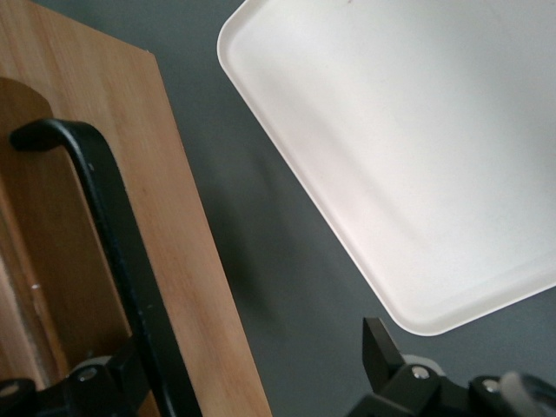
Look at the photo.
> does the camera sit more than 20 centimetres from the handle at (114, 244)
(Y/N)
N
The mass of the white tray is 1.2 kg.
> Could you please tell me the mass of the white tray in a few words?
1.2 kg
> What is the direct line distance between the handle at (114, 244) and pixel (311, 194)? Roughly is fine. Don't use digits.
twenty-seven centimetres
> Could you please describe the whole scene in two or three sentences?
A wooden piece that looks like a drawer or cabinet, fitted with a black handle, is on the left, and a white tray with rounded corners is at the upper right. Both are seen against a plain dark grey surface. Black parts of the gripper show along the bottom edge.
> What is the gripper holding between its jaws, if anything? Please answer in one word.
Nothing
